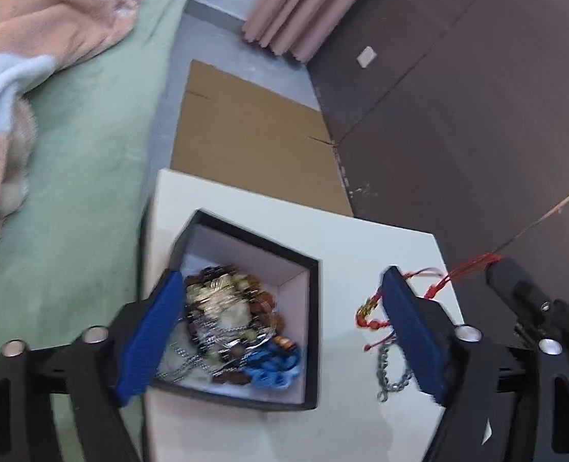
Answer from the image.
Q: Please determine how far apart the surface at <152, 17> and the black box near <311, 322> are. Report lengths in mm.
A: 508 mm
Q: For this image, is the camera closer to the black box near <311, 322> or not, when compared with the white desk near <357, 250>? Return a boolean.
A: true
Q: How much larger is the depth of the bed near <91, 148> than that of the surface at <44, 192>? Report lengths in mm.
A: 44 mm
Q: Camera-to-surface at <194, 104> range? Report lengths in mm.
A: 1030 mm
Q: what depth is the surface at <362, 145> at
Report lengths in mm.
A: 1219 mm
